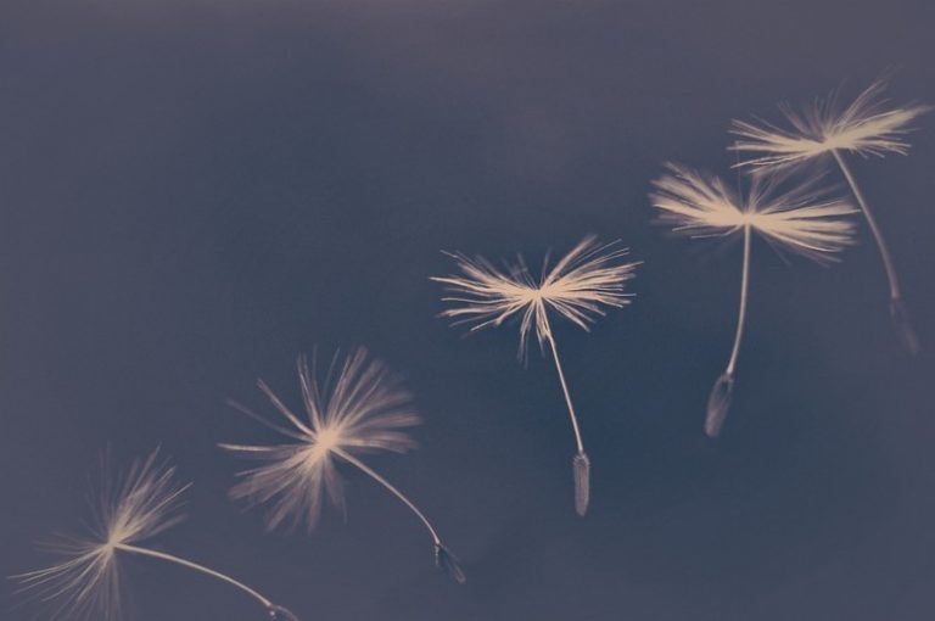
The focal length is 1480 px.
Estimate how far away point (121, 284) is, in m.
0.08
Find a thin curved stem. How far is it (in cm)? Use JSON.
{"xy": [197, 569], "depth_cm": 8.0}
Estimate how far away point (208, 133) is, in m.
0.08
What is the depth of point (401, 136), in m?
0.08
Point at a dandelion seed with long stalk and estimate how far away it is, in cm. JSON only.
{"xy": [535, 306], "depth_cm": 8.0}
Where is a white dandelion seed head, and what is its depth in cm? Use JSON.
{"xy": [755, 211], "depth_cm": 8.1}
